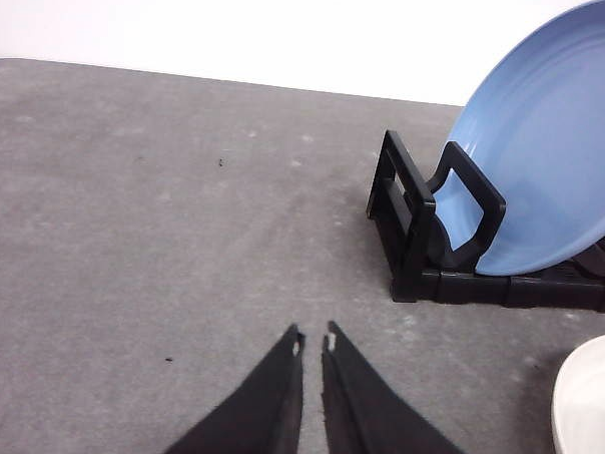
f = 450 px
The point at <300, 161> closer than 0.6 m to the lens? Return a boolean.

true

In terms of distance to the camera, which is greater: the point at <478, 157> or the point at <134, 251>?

the point at <478, 157>

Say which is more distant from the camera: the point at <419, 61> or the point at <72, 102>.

the point at <419, 61>

